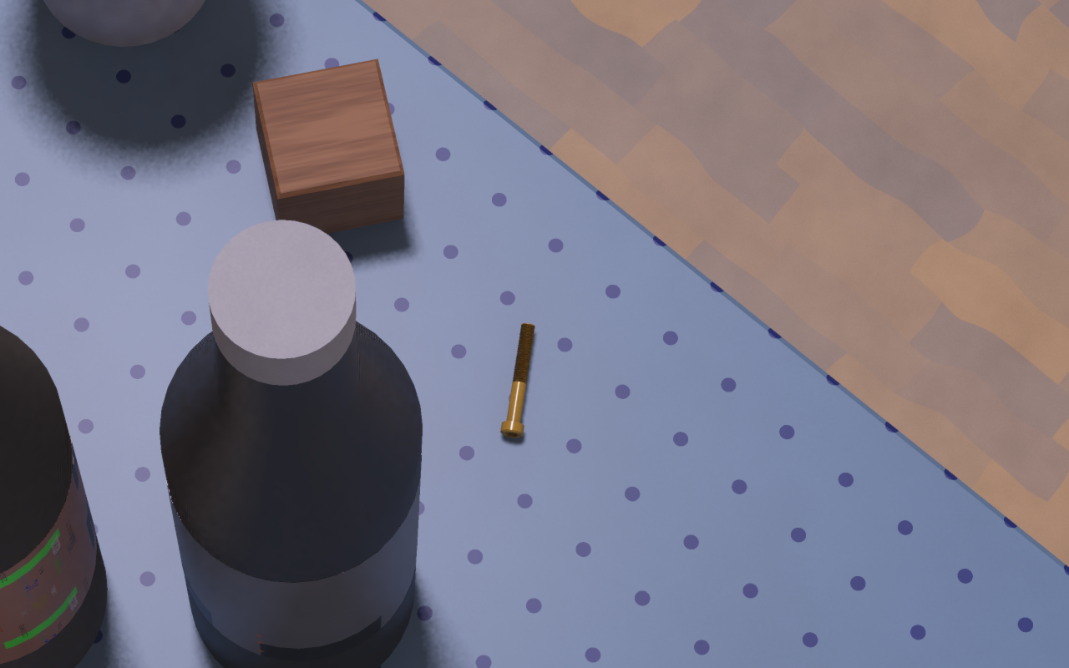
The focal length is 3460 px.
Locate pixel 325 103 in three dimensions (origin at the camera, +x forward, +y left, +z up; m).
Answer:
(0.928, 0.056, 0.062)

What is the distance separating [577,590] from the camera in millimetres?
922

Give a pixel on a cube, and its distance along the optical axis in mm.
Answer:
[330,147], 924 mm

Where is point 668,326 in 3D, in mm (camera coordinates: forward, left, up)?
(948, -37, 2)

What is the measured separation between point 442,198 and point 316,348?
0.26m

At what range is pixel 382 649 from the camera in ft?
2.95

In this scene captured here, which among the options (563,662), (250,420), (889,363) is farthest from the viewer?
(889,363)

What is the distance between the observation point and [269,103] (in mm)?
927

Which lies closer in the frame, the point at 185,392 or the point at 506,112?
the point at 185,392

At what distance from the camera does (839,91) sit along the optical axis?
6.066 ft

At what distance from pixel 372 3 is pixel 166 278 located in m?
0.92

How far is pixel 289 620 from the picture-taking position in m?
0.83

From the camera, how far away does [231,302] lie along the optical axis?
700 millimetres

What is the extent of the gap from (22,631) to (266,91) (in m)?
0.17

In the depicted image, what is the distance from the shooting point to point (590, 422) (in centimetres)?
93.8

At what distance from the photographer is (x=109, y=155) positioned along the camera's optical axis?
95.7 centimetres

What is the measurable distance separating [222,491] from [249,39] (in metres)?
0.23

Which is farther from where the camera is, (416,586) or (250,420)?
(416,586)
